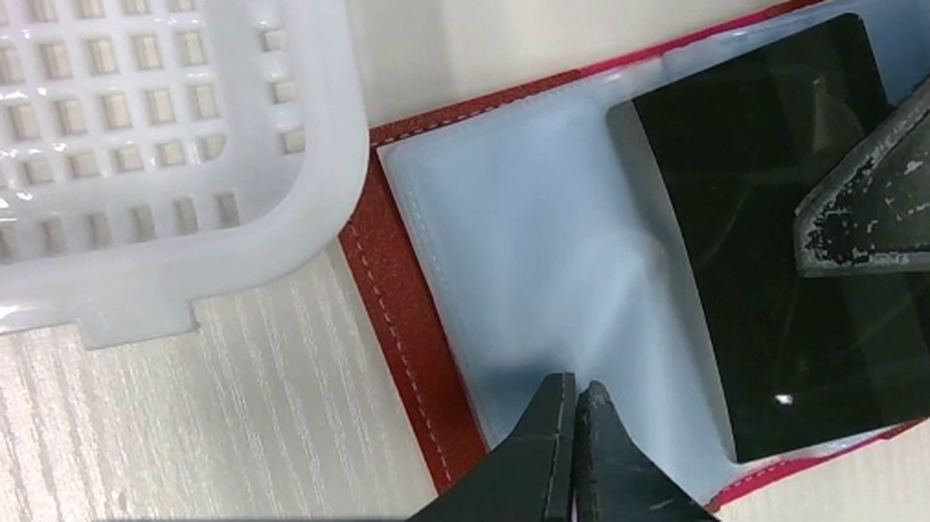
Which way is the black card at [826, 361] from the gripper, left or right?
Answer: Right.
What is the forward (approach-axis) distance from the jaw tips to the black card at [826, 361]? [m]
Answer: 0.012 metres.
